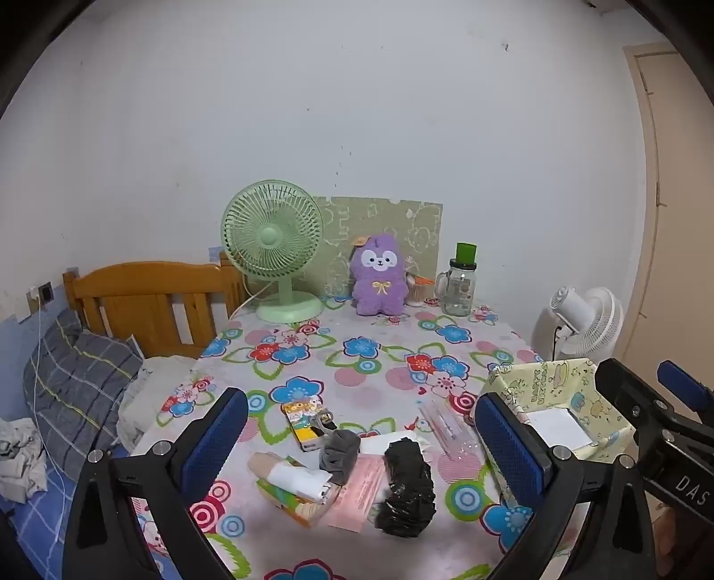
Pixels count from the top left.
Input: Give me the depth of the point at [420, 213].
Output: Approximately 731 mm.
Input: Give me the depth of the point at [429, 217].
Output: Approximately 737 mm.
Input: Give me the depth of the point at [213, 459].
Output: Approximately 71 mm.
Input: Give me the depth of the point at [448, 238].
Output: Approximately 759 mm.
